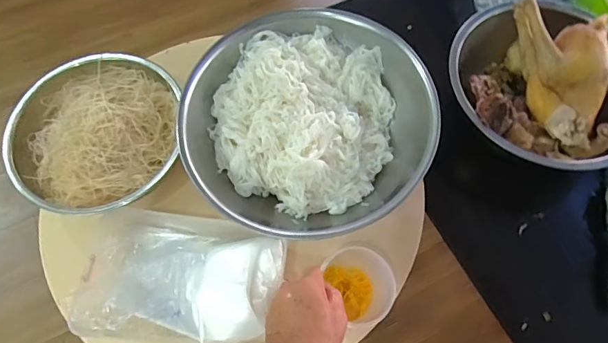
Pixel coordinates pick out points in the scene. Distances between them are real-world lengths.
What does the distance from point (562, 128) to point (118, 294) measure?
0.683 m

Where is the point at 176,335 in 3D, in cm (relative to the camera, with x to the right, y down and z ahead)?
(-16.9, 21.7, 58.6)

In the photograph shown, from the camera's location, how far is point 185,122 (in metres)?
0.608

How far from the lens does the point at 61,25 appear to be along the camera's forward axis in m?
1.540

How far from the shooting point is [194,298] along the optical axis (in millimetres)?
600

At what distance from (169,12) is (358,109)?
1.285 meters

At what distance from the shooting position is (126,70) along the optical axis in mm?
675

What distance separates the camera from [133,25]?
5.399ft

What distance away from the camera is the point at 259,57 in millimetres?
658

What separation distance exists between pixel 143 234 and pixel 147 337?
137mm

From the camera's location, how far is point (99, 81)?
2.153ft

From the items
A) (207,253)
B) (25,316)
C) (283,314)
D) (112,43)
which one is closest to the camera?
(283,314)

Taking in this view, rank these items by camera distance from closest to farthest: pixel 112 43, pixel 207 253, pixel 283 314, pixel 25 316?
pixel 283 314 → pixel 207 253 → pixel 25 316 → pixel 112 43

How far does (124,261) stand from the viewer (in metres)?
0.605

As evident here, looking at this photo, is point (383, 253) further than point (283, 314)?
Yes

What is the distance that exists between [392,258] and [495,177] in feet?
0.863

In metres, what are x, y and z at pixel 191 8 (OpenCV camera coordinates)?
(-0.440, -0.639, 1.715)

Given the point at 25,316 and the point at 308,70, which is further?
the point at 25,316

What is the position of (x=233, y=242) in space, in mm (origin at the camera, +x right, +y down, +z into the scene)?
(-102, 102, 634)

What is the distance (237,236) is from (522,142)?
1.487 ft

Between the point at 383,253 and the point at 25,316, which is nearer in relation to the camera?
the point at 383,253

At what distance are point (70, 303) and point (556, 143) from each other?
72.4 cm

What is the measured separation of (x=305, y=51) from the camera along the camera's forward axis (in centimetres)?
66.7
